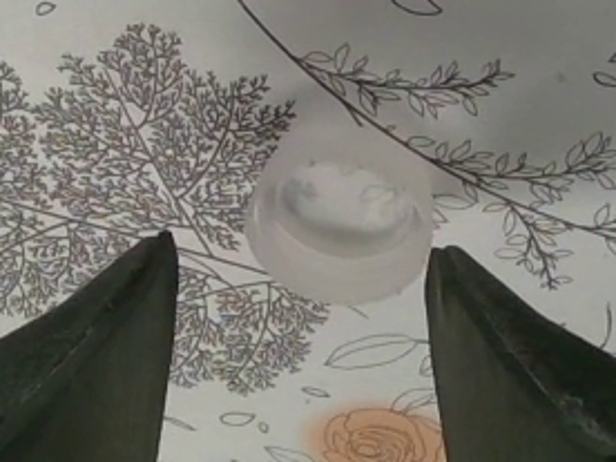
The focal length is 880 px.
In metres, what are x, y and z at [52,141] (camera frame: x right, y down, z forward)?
(-0.049, -0.017, 0.167)

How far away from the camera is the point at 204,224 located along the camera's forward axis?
0.174m

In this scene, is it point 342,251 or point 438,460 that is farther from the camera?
point 438,460

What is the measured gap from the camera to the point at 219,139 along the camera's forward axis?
0.160 m

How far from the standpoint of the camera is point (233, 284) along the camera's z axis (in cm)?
18.2

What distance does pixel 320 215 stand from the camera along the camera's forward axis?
164mm

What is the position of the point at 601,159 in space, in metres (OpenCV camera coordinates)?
(0.050, -0.012, 0.150)

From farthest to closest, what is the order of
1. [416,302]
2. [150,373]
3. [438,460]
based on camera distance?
[438,460] > [416,302] > [150,373]

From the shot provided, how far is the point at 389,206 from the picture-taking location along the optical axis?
0.161m

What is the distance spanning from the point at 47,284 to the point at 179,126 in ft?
0.180

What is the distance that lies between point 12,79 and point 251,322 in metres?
0.070

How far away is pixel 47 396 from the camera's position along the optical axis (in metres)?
0.083

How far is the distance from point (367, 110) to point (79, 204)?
0.207ft

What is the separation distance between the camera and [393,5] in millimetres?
138

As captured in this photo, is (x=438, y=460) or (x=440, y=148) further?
(x=438, y=460)

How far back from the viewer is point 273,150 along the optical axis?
160 millimetres

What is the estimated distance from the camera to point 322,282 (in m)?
0.167

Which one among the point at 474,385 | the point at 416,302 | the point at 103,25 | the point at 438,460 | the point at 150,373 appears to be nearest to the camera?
the point at 474,385

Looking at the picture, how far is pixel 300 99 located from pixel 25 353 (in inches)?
2.90

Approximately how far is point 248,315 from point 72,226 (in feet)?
0.134

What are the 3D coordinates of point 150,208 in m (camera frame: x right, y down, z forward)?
(-0.031, -0.005, 0.173)

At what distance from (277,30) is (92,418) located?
0.248 feet

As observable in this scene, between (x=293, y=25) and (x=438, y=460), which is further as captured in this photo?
(x=438, y=460)
